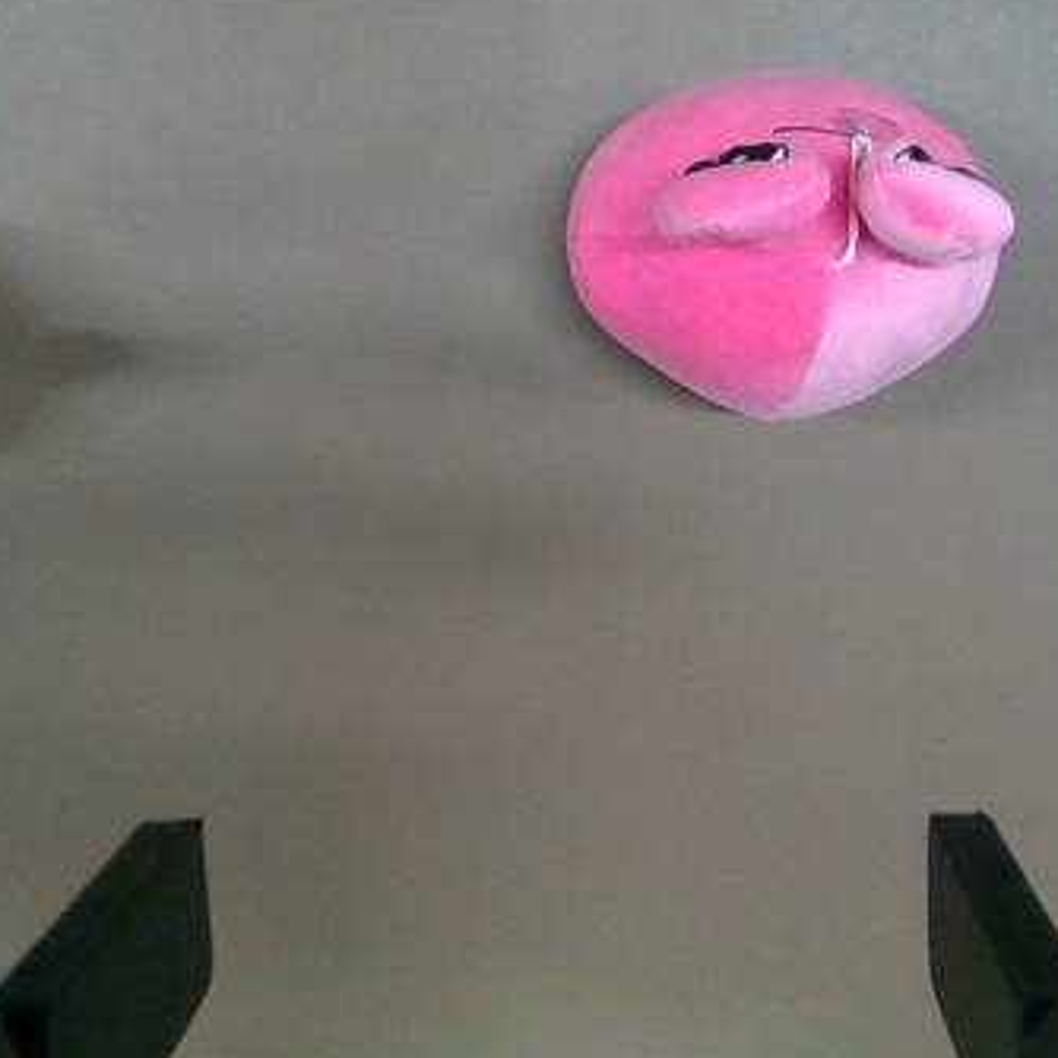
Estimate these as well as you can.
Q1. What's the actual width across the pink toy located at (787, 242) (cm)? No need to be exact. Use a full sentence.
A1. The pink toy located at (787, 242) is approximately 17 cm in width.

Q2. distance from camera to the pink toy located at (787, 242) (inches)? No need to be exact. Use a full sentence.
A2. Measured from the camera, the pink toy located at (787, 242) is 18 in away.

